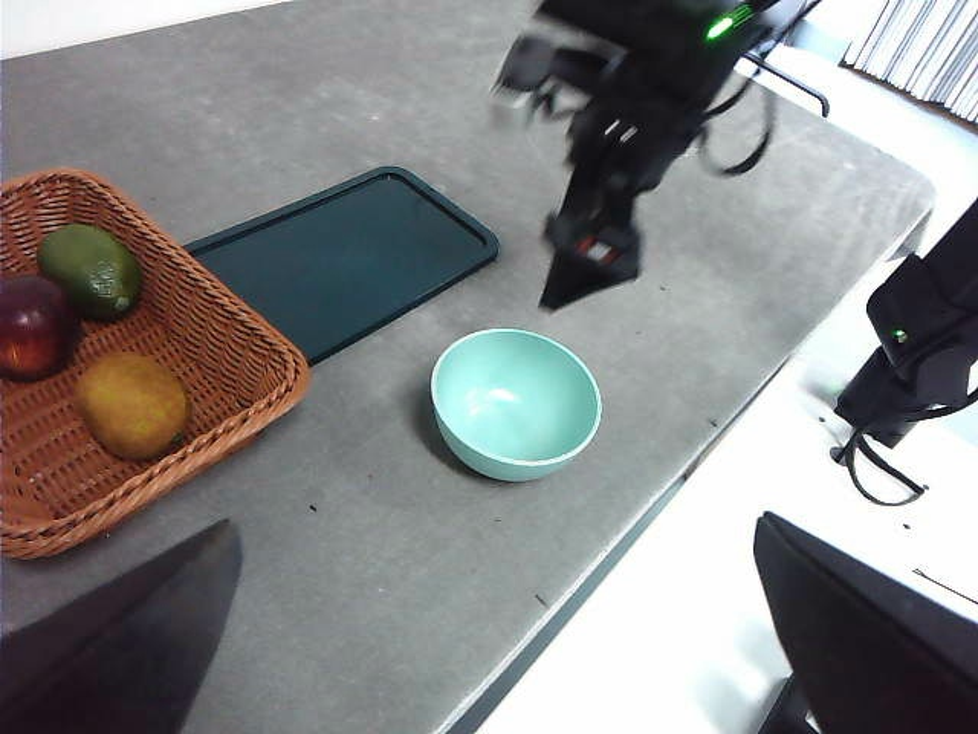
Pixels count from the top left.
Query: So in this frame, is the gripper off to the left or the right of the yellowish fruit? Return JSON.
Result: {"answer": "right"}
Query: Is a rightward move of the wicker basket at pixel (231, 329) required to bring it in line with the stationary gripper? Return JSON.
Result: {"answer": true}
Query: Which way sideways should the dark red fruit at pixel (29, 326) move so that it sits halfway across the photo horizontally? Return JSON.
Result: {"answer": "right"}
